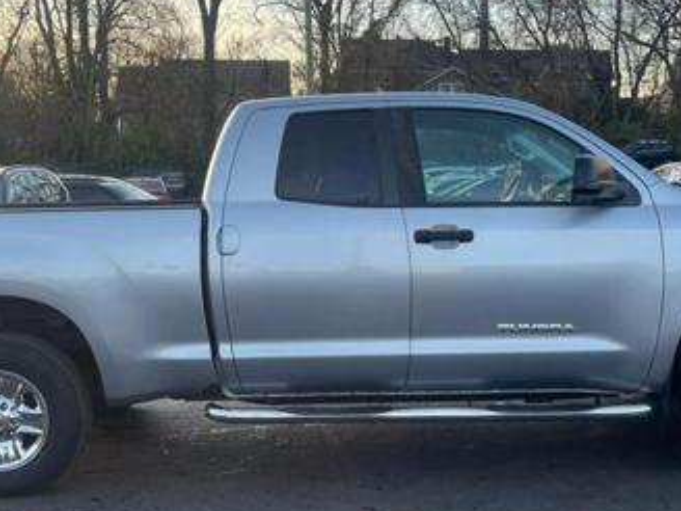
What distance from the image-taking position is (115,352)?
465 cm

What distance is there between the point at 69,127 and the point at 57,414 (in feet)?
133

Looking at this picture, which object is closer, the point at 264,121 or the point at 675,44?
the point at 264,121

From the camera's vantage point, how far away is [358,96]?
4942mm

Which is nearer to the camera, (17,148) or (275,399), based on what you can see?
(275,399)

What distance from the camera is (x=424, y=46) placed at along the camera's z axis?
4324 cm

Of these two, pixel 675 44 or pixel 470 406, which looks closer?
pixel 470 406

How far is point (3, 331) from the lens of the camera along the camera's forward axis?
4849mm

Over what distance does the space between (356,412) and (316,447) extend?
930mm

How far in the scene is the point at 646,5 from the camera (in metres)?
39.2

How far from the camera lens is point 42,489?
188 inches

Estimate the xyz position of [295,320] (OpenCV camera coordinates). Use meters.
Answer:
(-0.22, 0.33, 4.67)

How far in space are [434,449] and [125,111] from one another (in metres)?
41.9

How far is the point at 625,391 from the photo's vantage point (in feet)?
15.8

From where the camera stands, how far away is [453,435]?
18.8 ft

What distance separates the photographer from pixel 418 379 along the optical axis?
15.6ft

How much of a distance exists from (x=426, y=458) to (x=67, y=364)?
204 cm

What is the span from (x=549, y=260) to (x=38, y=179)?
30.3 feet

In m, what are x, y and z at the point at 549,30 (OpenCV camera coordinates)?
(8.77, -9.48, 39.89)

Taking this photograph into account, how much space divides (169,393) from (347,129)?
164 cm

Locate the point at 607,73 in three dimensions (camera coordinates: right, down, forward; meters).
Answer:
(11.36, -7.73, 40.37)
